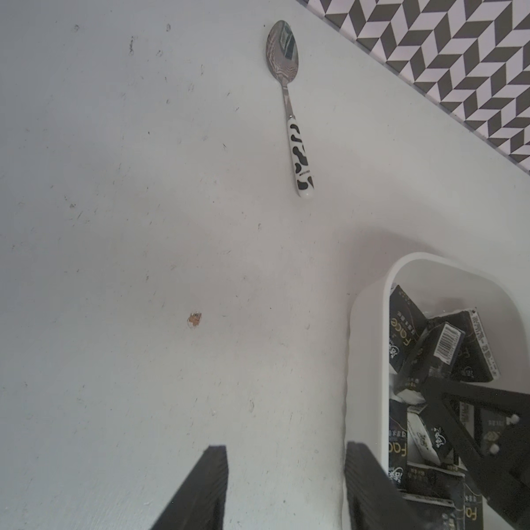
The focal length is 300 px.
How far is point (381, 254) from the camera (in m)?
0.324
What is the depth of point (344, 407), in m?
0.260
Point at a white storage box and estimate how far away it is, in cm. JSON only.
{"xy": [443, 285], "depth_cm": 29.2}
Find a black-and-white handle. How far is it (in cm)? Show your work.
Pixel: (296, 140)
Edges: (292, 116), (307, 197)
Apparent size = sqrt((307 - 292)^2 + (197 - 116)^2) = 82 px
Physical size ≈ 8.9 cm
Depth = focal length * physical size / apparent size = 300 * 8.9 / 82 = 32.6 cm
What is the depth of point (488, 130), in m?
0.471
